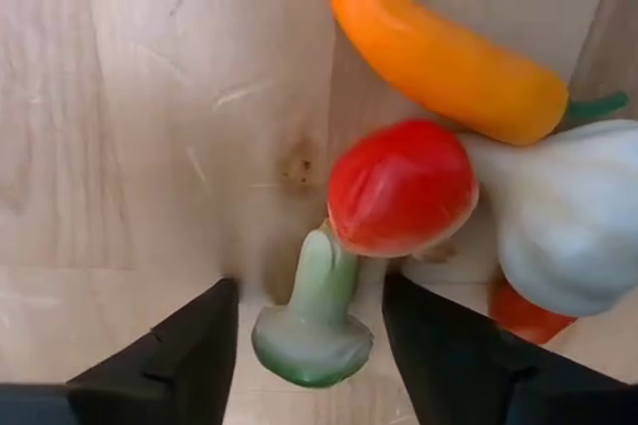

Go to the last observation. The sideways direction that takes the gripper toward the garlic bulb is right.
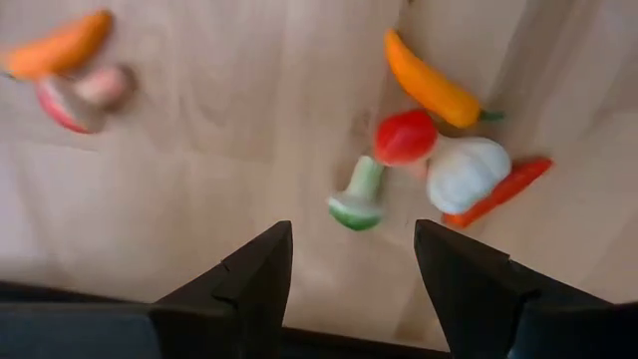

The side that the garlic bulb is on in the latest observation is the right.
